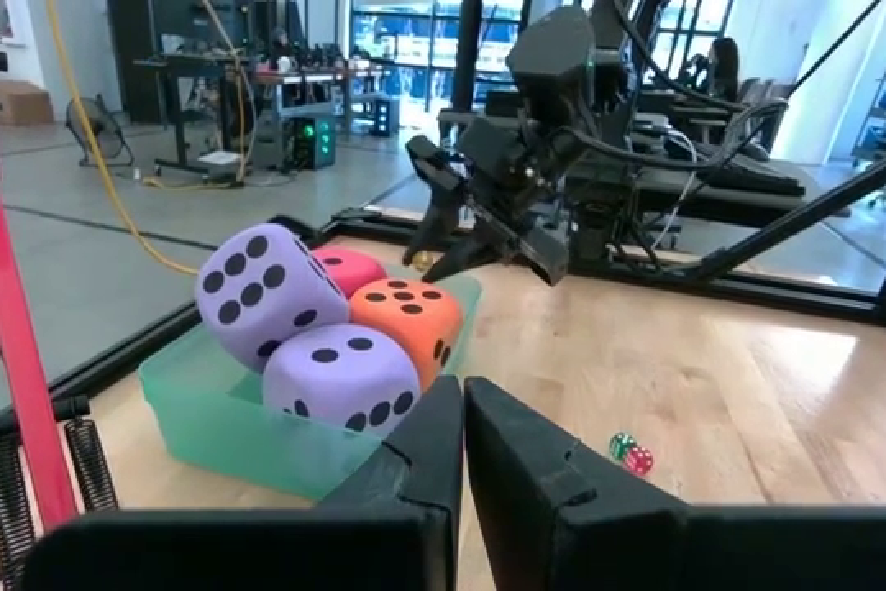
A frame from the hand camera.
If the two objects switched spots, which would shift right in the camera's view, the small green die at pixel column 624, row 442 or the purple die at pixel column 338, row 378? the purple die
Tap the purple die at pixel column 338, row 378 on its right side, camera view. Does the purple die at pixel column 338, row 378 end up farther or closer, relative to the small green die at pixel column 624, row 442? farther
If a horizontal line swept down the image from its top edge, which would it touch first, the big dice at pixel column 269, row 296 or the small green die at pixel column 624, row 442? the big dice
